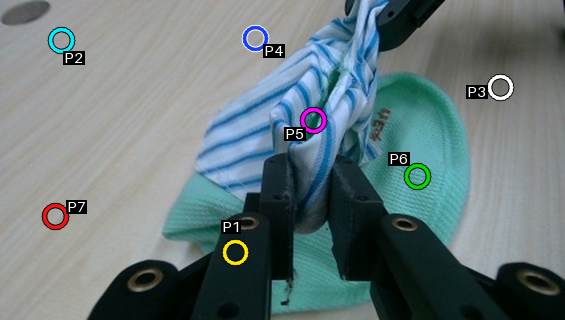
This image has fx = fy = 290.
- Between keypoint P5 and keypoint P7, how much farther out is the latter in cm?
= 7.3
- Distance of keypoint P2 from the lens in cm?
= 28.1
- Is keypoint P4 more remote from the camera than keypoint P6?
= Yes.
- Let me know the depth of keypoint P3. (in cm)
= 22.1
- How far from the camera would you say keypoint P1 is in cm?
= 6.0
